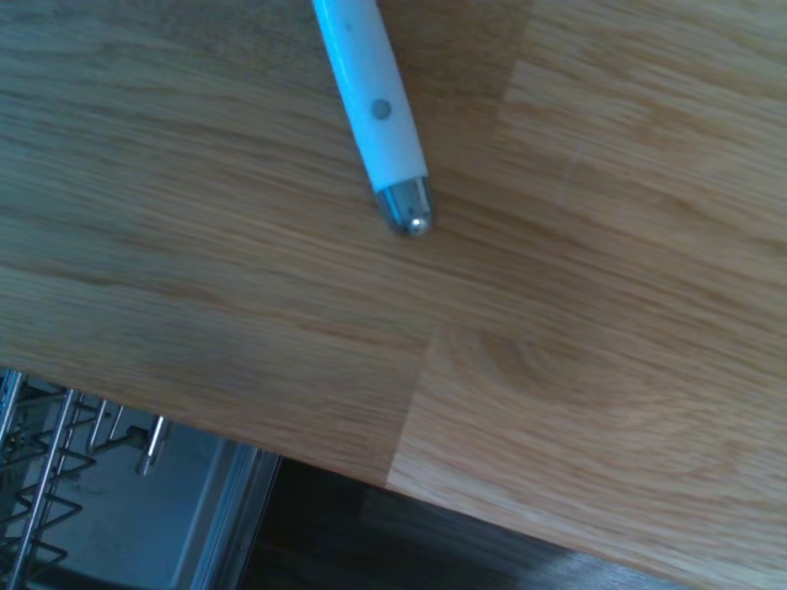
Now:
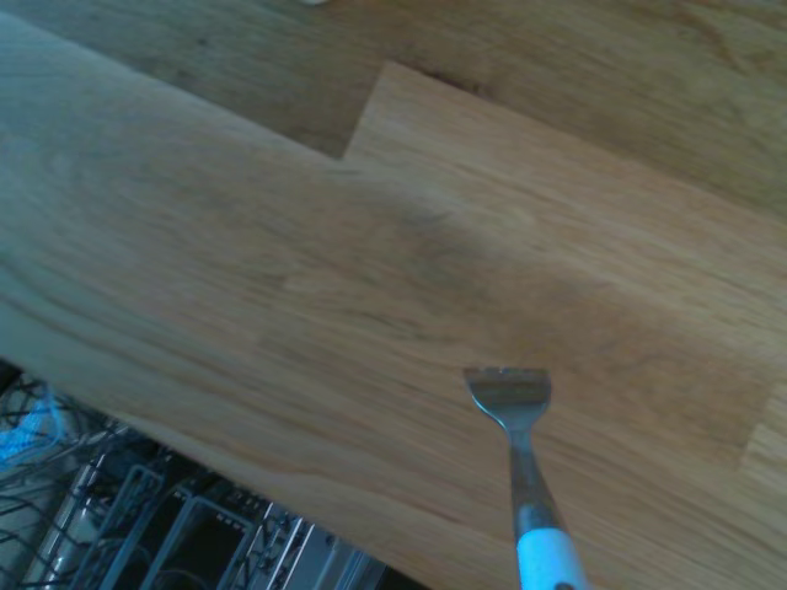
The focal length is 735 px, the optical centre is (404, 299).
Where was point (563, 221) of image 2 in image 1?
out of view
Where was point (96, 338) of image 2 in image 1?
out of view
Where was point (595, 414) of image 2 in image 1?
[298, 88]
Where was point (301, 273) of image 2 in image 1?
out of view
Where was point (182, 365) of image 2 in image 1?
out of view
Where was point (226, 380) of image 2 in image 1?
out of view
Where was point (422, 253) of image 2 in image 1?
out of view
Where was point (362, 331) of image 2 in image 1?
out of view
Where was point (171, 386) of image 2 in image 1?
out of view
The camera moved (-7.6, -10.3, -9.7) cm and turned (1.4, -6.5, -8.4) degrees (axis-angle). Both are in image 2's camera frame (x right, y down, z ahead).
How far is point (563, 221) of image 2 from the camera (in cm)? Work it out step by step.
Same point in image 1: out of view, so can't triangulate
Estimated depth ≈ 31.2 cm
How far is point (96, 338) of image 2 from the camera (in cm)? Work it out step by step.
Same point in image 1: out of view, so can't triangulate
Estimated depth ≈ 33.4 cm
